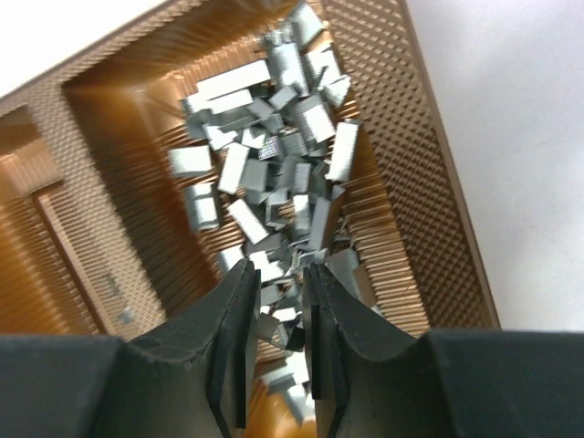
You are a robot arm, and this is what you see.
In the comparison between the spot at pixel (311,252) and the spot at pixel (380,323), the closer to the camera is the spot at pixel (380,323).
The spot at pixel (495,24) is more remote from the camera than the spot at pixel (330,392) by 0.060 m.
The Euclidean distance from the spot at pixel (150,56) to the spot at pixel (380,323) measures 0.128 m.
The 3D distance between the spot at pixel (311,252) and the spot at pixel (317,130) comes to 0.051 m.
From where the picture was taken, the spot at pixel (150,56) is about 0.149 m away.
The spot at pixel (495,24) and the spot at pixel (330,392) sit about 0.138 m from each other.
